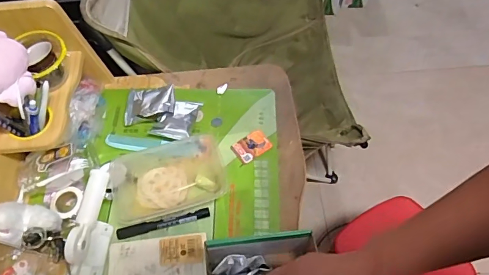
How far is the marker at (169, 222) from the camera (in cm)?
59.0
